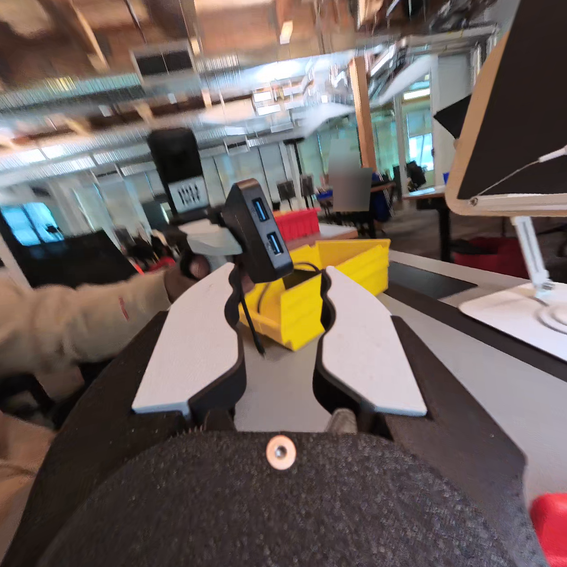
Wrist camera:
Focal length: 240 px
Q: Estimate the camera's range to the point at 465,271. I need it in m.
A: 0.51 m
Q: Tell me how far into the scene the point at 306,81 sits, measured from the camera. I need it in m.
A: 4.51 m
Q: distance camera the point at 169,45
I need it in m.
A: 2.78 m
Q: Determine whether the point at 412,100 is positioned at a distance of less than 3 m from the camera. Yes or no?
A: no
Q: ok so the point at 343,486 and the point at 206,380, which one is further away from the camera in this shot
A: the point at 206,380
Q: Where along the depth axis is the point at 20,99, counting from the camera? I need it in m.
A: 2.75 m
